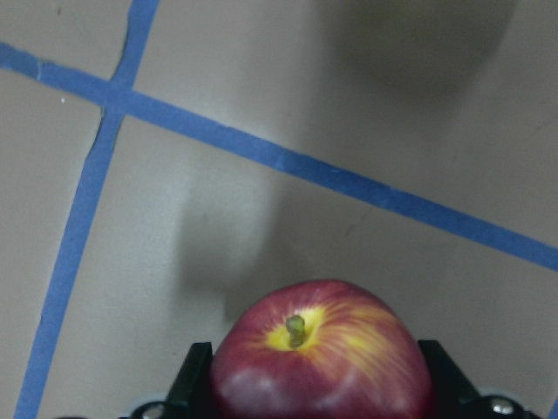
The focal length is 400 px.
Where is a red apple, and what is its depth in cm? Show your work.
Location: (320, 349)
Edges: (218, 349), (419, 349)
Apparent size = 419 - 218 = 201 px
Real size: about 7.0 cm
Distance = focal length * real size / apparent size = 400 * 7.0 / 201 = 13.9 cm
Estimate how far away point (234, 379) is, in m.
0.13
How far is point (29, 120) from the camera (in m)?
0.16
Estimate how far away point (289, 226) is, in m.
0.17
